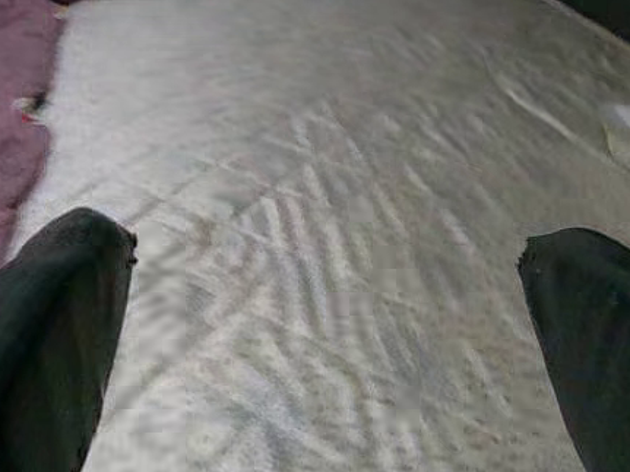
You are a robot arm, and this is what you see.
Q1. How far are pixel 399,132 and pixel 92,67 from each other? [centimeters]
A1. 54.2 cm

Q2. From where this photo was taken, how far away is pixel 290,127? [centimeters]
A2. 87.8 cm

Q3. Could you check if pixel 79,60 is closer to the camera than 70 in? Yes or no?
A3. yes

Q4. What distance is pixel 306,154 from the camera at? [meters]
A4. 0.828 m

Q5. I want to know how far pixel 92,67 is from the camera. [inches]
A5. 39.5 in

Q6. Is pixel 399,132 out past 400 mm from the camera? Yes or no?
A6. yes

